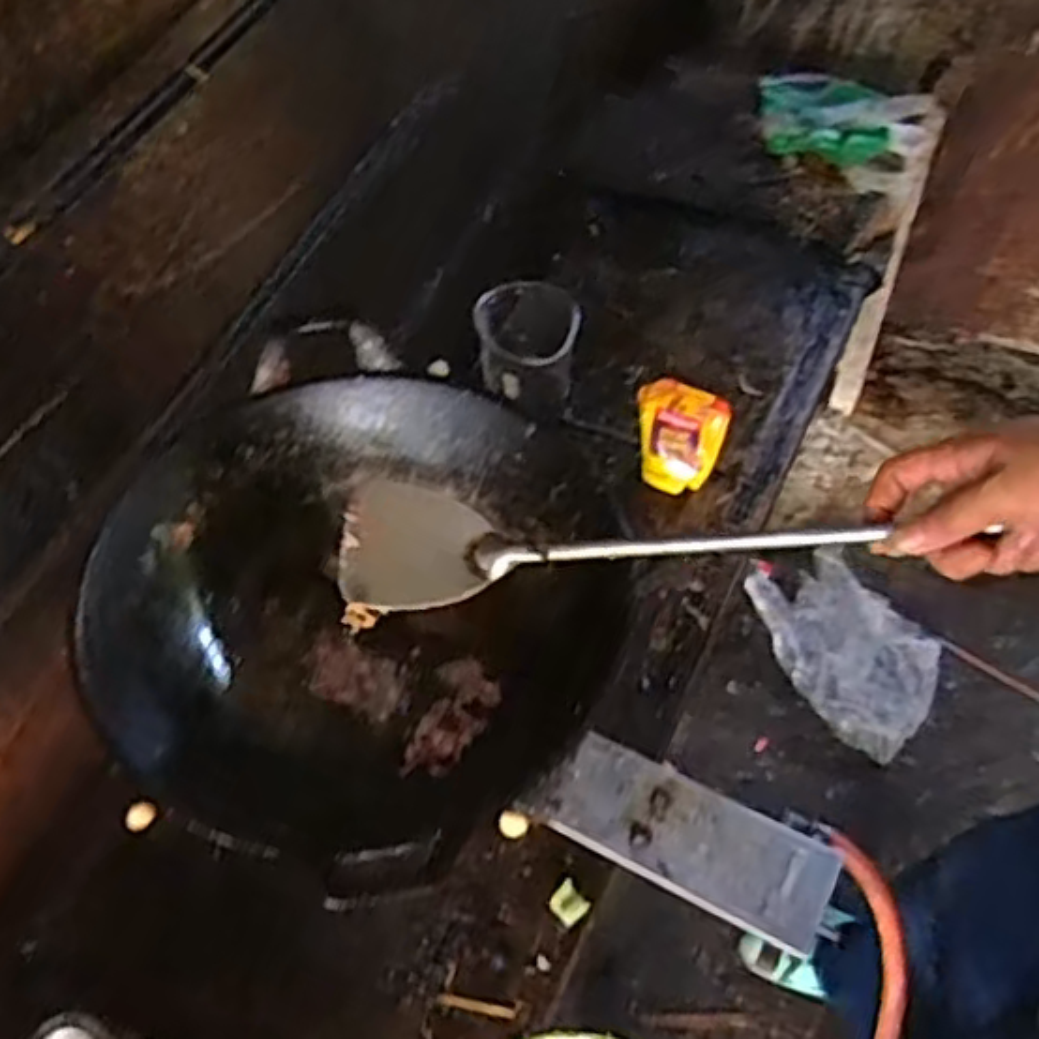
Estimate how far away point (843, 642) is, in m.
1.536
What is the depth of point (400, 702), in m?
0.726
